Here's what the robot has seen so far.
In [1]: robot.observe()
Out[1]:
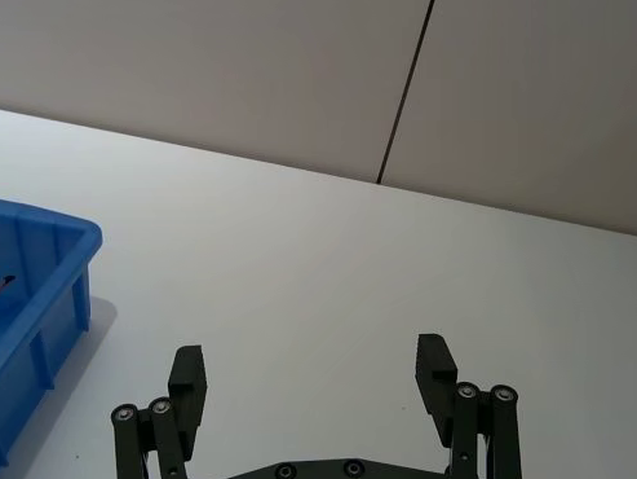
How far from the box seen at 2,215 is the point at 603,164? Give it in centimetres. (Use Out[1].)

54.6

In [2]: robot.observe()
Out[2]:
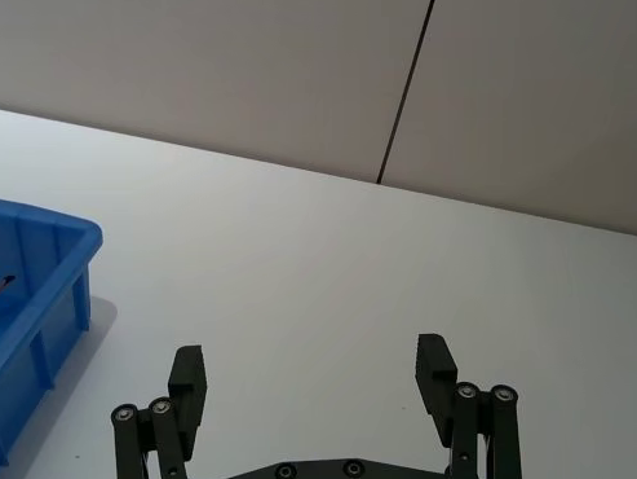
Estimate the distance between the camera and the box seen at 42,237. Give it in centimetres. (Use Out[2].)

30.3

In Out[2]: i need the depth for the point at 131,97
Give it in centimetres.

53.1

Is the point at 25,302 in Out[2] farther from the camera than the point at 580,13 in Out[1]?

No.

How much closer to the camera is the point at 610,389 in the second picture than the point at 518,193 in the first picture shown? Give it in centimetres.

17.9

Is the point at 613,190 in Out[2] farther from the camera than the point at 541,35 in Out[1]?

Yes.

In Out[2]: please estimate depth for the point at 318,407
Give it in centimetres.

32.5

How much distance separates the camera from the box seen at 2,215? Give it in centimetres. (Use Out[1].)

29.6

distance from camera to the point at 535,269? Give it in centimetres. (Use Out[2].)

49.0

